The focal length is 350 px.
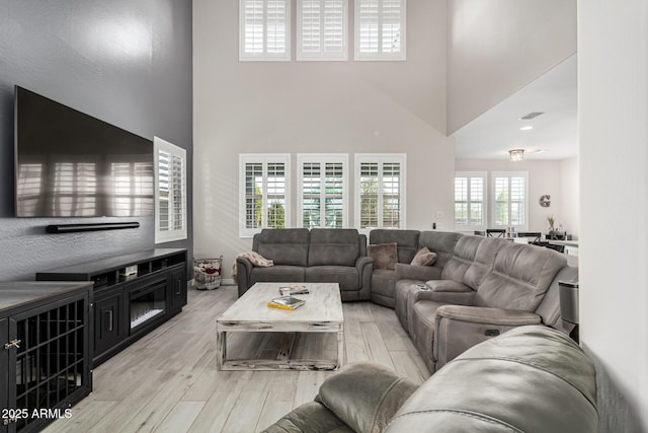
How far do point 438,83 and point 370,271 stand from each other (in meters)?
3.61

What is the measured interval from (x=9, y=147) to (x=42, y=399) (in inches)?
70.6

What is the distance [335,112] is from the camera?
239 inches

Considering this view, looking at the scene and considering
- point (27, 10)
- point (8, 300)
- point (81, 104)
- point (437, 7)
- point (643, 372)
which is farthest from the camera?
point (437, 7)

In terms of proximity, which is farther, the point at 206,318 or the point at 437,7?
the point at 437,7

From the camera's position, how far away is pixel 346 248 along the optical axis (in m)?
5.27

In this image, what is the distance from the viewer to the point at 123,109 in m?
3.99

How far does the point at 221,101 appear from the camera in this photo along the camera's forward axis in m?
6.09

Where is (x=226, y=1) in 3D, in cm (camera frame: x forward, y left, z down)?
(606, 171, -376)

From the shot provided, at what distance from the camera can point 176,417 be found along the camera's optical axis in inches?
81.7

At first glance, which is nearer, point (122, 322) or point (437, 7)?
point (122, 322)

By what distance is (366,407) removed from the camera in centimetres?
118

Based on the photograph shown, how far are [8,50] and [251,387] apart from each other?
302cm

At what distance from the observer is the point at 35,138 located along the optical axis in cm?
265

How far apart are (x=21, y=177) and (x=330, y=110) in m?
4.53

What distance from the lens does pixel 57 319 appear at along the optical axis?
2.07 meters

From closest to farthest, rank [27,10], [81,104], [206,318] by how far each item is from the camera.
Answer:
[27,10] → [81,104] → [206,318]

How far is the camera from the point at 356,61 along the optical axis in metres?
6.05

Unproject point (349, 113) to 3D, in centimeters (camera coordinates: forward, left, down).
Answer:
(608, -45, -181)

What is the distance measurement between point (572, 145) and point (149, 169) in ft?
24.9

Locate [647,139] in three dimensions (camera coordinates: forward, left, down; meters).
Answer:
(0.72, -0.67, -0.16)

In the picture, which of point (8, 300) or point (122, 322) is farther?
point (122, 322)

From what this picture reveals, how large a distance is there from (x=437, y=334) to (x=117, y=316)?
103 inches
